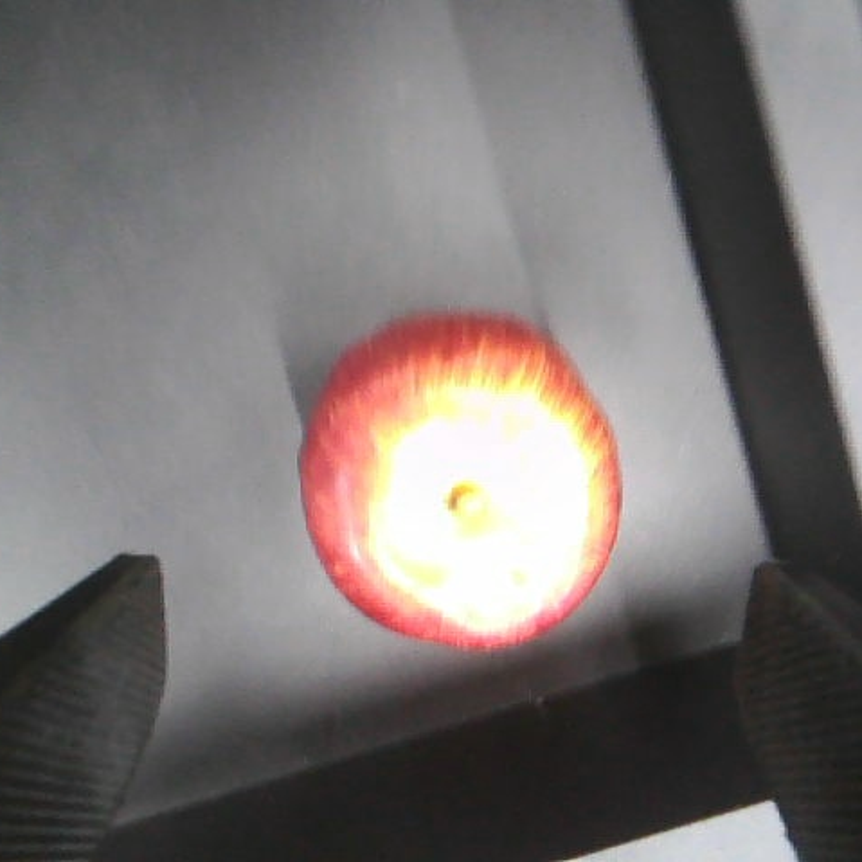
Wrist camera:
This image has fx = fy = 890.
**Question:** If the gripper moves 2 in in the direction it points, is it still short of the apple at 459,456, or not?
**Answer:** yes

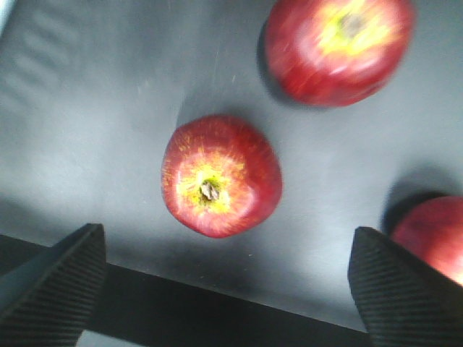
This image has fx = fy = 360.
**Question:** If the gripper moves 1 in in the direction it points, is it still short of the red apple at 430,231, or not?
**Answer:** yes

